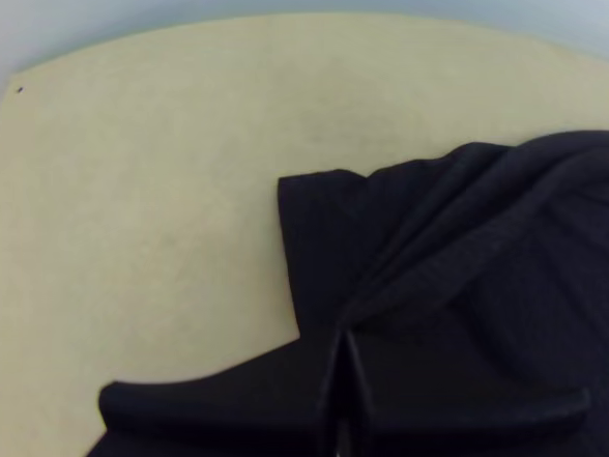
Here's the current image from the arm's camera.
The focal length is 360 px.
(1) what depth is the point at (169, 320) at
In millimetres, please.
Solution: 178 mm
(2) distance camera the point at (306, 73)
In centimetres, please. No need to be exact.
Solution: 24 cm
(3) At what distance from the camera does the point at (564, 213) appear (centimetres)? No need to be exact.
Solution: 21 cm
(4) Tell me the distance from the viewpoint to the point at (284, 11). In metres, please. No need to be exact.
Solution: 0.30 m
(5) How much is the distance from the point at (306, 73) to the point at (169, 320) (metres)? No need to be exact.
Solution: 0.19 m
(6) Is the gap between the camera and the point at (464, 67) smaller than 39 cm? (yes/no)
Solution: yes
